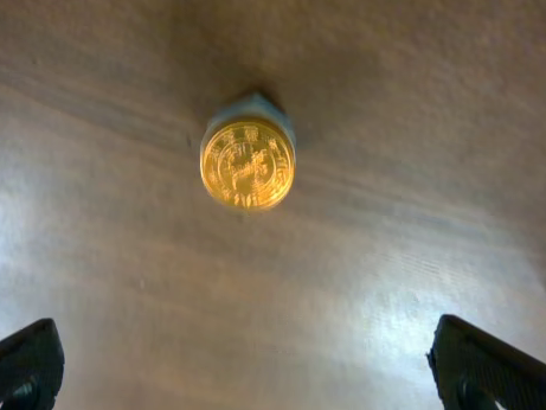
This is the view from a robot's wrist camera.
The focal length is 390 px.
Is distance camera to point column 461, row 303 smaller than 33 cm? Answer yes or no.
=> Yes.
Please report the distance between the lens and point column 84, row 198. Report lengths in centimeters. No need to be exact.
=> Approximately 22 cm.
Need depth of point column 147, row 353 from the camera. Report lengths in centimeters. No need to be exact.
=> Approximately 27 cm.
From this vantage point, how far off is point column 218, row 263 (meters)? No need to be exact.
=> Approximately 0.24 m.
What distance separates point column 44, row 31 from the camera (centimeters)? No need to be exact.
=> Approximately 18 cm.
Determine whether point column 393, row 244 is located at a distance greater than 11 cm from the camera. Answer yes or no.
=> Yes.
